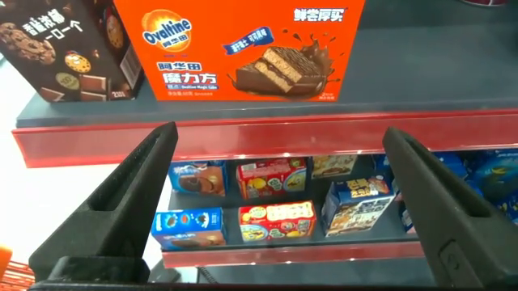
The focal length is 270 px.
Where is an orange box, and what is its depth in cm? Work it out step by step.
Location: (231, 51)
Edge pixels: (136, 50), (350, 50)
Span in the image = 350 − 136 = 214 px
Real span ≈ 15.3 cm
Depth = focal length × real span ÷ span in the image = 270 × 15.3 ÷ 214 = 19.3 cm
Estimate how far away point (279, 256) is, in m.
0.492
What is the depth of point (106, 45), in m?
0.186
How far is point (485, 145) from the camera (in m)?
0.231
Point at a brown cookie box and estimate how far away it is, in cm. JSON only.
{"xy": [65, 45], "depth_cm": 18.3}
